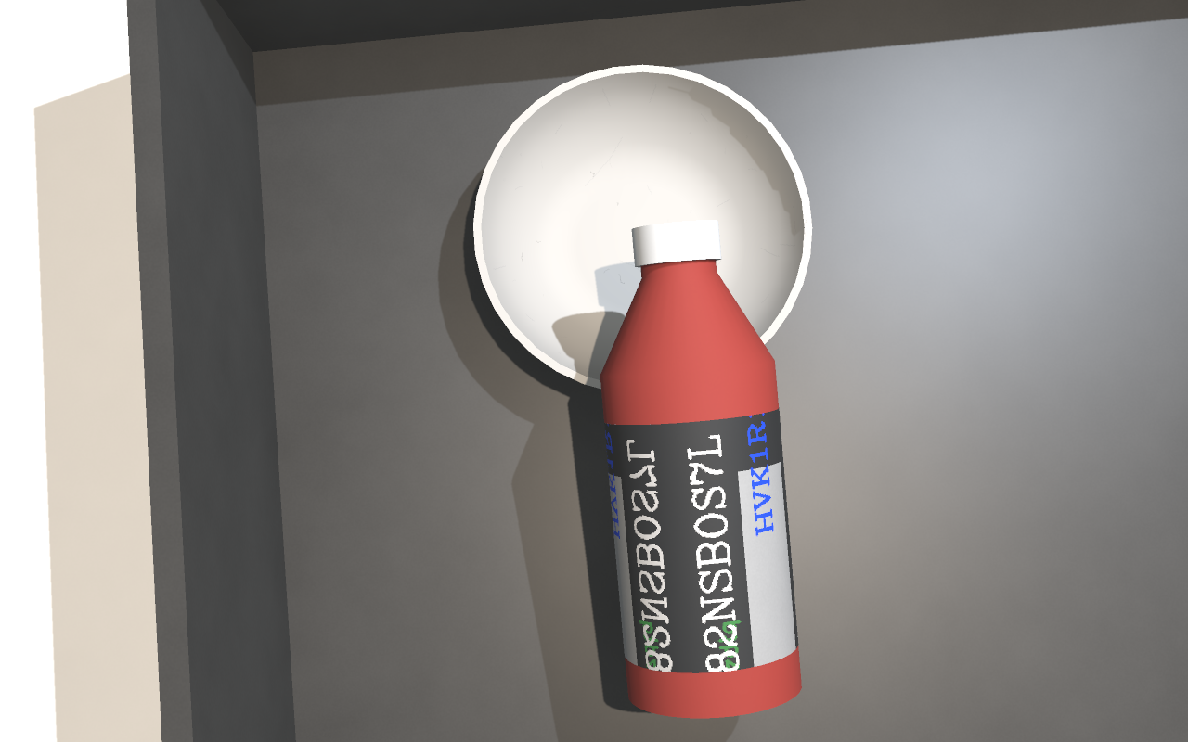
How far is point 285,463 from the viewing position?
0.479 m

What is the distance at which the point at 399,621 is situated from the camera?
1.545 ft

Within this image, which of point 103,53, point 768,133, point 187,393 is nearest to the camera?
point 187,393

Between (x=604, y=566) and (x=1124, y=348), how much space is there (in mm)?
227

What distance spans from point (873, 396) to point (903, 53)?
0.476 feet

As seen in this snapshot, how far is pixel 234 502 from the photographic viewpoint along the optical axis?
41.5 centimetres

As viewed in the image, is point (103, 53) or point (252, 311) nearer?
point (252, 311)

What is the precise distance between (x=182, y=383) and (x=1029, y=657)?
0.330 m

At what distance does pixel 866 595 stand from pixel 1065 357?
126mm

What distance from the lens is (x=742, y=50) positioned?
0.503m

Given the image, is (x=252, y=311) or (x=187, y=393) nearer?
(x=187, y=393)

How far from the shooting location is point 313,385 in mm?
484

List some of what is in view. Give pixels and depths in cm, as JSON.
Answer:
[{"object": "bowl", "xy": [624, 180], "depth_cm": 49.1}]

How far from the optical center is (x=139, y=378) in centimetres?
48.7

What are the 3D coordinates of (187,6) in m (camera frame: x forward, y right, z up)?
(0.416, -0.140, 0.126)

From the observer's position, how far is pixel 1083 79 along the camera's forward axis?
1.644ft

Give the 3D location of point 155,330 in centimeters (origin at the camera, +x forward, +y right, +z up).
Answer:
(36.8, -13.4, 1.2)

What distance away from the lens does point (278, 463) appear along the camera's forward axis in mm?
479
